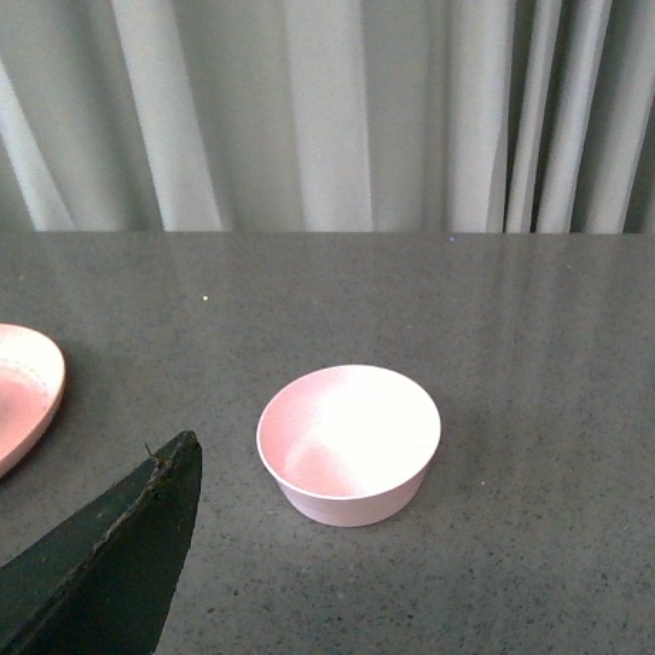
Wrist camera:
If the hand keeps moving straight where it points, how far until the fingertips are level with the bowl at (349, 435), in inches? Approx. 9.8 in
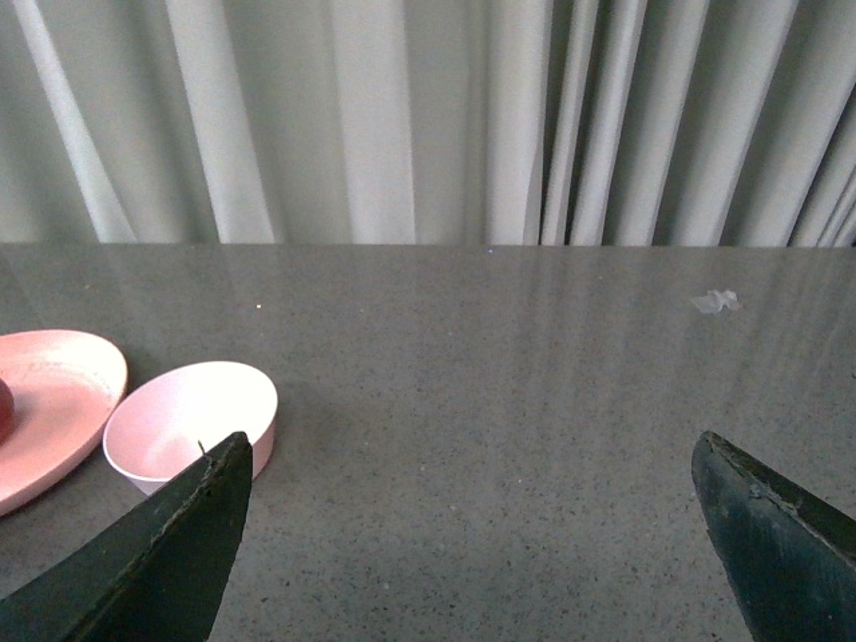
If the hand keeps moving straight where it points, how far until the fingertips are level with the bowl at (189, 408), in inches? Approx. 10.2 in
